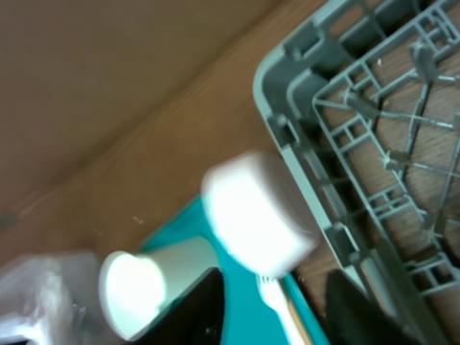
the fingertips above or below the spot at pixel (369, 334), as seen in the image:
above
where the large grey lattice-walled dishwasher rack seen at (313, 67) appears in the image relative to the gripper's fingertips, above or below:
above
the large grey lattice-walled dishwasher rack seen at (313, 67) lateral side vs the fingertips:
right
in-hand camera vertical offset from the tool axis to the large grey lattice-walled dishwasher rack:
up by 4 cm
